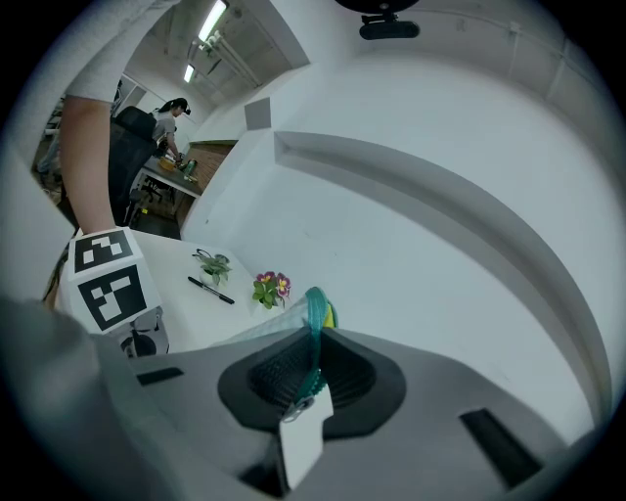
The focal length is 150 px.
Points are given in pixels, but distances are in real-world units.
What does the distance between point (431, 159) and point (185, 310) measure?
808 mm

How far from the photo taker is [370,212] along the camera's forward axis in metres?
0.575

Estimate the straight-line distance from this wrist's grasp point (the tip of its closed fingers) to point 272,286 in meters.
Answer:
0.296

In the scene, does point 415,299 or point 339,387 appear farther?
point 415,299

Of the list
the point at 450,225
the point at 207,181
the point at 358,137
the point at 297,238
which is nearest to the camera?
the point at 450,225

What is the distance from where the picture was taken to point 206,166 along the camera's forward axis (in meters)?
1.824

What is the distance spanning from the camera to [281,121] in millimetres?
768

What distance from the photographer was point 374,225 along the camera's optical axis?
1.826ft

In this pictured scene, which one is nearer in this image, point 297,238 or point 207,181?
point 297,238

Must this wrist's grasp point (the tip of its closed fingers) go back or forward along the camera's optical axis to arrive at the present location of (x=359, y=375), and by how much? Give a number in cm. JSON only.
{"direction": "back", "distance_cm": 4.4}

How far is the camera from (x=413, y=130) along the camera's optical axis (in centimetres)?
39.7

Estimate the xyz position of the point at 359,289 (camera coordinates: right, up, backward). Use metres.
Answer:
(0.169, -0.137, -0.532)

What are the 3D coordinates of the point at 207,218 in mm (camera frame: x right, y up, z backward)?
(-692, 221, -825)

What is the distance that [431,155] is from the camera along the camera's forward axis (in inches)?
13.98

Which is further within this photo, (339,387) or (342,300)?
(342,300)

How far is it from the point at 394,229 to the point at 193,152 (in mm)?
4693

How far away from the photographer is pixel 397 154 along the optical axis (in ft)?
1.407

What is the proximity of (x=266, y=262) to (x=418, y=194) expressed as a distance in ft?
2.547

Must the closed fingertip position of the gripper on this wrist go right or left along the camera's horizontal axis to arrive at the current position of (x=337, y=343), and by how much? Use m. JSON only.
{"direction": "right", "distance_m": 0.021}

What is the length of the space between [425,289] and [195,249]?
2.820 ft

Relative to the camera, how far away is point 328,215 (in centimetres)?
65.9

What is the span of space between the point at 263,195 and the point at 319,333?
0.980 meters

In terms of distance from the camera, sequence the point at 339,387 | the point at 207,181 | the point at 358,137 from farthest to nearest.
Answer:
the point at 207,181
the point at 358,137
the point at 339,387

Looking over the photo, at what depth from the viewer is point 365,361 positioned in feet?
0.199

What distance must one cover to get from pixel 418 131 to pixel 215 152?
2.659 metres

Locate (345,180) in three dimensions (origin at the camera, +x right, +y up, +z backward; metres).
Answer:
(0.150, 0.346, -0.656)

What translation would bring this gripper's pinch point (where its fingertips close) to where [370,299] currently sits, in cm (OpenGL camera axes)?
(21.0, -11.9, -39.9)
